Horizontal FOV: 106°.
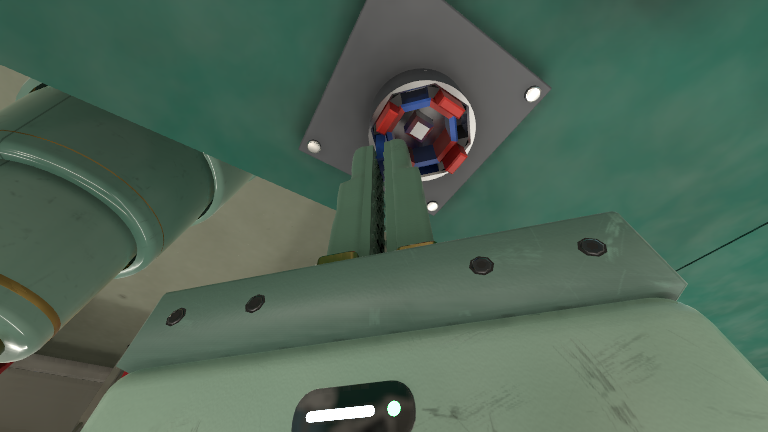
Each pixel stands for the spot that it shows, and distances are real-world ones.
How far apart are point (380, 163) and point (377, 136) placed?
0.084ft

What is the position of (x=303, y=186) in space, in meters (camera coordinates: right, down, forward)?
(-0.061, -0.022, 0.224)

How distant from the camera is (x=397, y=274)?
6.3cm

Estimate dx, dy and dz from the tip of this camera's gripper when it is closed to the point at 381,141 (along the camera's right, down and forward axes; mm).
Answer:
(-1, -10, 3)

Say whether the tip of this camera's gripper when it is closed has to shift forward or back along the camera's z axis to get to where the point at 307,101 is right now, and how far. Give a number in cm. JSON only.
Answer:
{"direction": "forward", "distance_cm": 3.3}

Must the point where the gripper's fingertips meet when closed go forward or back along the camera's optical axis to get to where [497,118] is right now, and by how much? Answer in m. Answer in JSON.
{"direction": "forward", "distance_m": 0.027}

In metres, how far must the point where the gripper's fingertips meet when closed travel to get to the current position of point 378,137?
0.016

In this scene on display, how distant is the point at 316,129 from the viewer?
0.591 feet

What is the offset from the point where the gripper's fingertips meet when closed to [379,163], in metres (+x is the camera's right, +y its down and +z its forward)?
(-0.002, 0.003, -0.009)

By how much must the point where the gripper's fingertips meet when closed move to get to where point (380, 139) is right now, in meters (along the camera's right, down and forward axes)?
(-0.002, -0.012, 0.005)

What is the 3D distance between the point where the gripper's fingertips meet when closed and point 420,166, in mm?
31

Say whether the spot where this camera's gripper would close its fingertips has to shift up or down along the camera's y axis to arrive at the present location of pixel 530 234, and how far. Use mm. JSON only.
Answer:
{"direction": "down", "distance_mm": 32}

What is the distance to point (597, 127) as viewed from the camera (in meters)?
0.196

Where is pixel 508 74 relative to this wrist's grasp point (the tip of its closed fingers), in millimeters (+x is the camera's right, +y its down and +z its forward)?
(68, -49, 11)

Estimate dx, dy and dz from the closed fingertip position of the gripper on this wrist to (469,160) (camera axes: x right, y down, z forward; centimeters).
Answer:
(5.7, -0.8, 4.5)

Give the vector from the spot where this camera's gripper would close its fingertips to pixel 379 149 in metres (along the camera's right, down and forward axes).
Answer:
(-0.002, -0.005, -0.003)

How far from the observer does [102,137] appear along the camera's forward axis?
377 millimetres

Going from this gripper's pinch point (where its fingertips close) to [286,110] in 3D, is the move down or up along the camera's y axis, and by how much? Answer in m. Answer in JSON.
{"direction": "up", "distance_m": 0.038}
